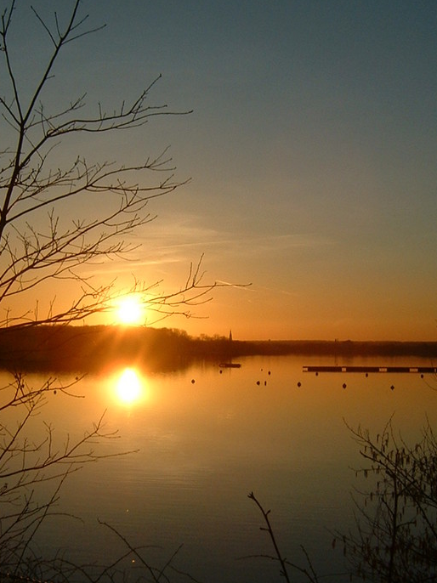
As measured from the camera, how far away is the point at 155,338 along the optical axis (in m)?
7.31

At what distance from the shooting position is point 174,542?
1391 cm

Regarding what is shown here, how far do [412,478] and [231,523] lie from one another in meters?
7.28

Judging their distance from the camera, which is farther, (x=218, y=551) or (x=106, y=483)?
(x=106, y=483)

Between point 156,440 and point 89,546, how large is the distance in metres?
17.0

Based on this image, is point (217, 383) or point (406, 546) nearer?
point (406, 546)

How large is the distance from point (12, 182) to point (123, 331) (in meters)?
1.22

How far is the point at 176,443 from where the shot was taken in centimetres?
2916

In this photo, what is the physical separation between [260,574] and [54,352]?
863 centimetres

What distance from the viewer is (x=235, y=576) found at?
11650 millimetres

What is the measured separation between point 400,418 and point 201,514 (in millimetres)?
20581

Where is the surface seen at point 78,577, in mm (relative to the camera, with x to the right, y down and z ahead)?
(-1940, 3973, 10322)

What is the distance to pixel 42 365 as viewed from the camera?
4.43 metres

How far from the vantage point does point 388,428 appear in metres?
29.7

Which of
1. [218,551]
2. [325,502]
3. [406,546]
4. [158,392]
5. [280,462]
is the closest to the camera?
[406,546]

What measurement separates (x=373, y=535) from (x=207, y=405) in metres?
32.5

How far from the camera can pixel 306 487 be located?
65.2 ft

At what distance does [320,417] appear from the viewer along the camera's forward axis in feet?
130

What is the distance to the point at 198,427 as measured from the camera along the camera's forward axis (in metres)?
34.7

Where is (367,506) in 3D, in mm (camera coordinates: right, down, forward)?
(3321, 4807, 16900)

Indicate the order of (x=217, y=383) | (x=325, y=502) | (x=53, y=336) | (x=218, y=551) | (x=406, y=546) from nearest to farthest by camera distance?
(x=53, y=336)
(x=406, y=546)
(x=218, y=551)
(x=325, y=502)
(x=217, y=383)

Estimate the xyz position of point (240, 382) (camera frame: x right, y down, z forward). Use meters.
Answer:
(2.08, 8.77, 73.00)

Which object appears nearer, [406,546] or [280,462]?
[406,546]
